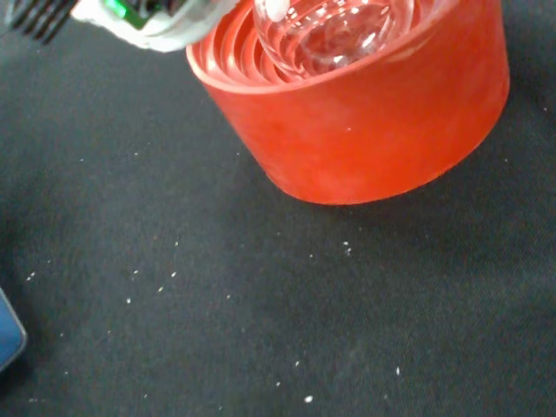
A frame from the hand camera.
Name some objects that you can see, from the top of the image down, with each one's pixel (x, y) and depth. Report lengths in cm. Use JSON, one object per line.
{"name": "clear glass bowl", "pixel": [304, 38], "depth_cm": 16.6}
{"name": "red plastic container", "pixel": [390, 122], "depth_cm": 14.2}
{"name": "blue object", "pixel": [13, 336], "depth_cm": 17.0}

